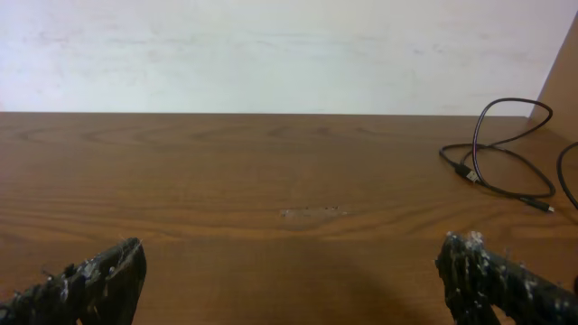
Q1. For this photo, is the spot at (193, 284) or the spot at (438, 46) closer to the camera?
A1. the spot at (193, 284)

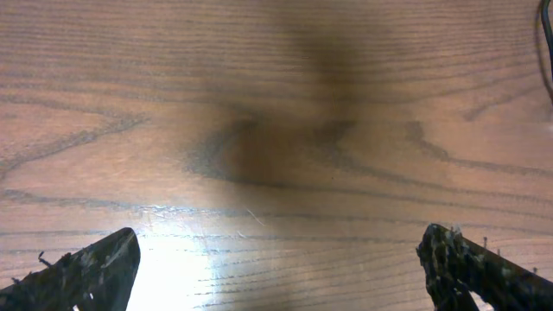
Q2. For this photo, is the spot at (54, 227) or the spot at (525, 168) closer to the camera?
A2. the spot at (54, 227)

